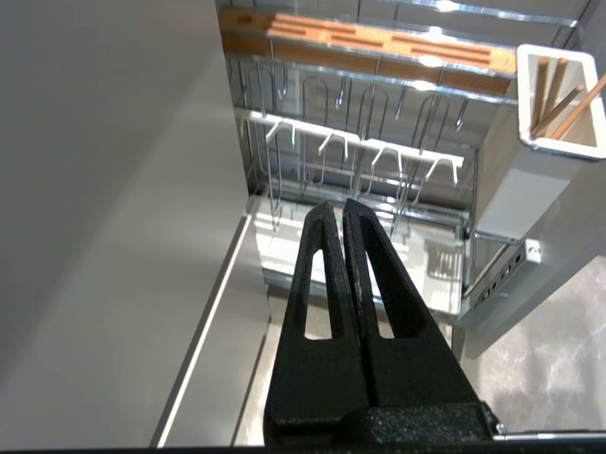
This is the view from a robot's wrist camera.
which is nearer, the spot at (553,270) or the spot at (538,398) The spot at (553,270).
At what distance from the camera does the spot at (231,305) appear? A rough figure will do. Roughly 502 mm.
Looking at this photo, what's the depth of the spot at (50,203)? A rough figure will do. Roughly 180 mm.
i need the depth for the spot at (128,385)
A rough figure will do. Roughly 294 mm.
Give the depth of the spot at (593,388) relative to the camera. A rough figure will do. Roughly 787 mm.
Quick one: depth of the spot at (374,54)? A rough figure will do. Roughly 467 mm.
